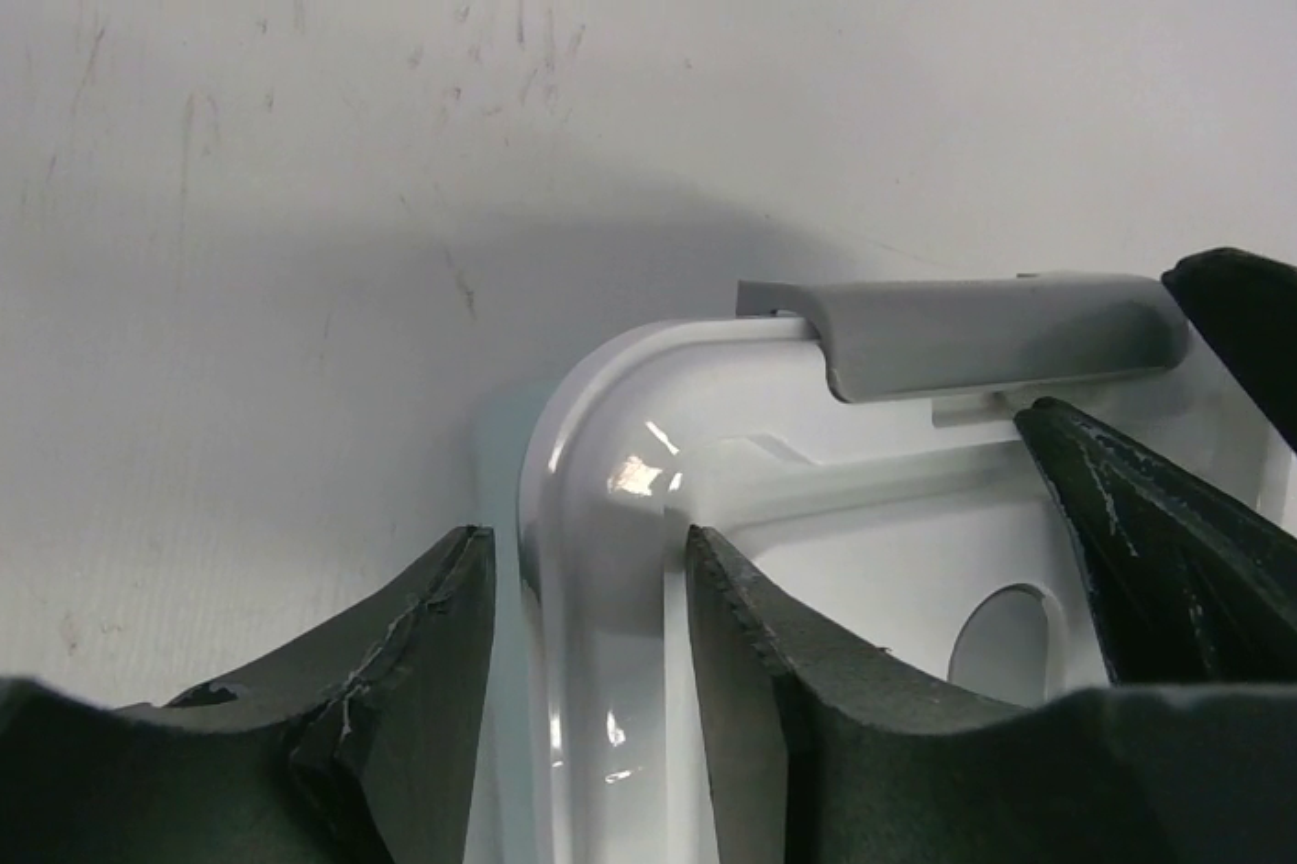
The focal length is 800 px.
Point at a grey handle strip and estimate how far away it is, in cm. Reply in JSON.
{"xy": [920, 338], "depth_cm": 15.4}
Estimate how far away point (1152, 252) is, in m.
0.407
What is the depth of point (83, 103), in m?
0.226
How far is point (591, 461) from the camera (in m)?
0.138
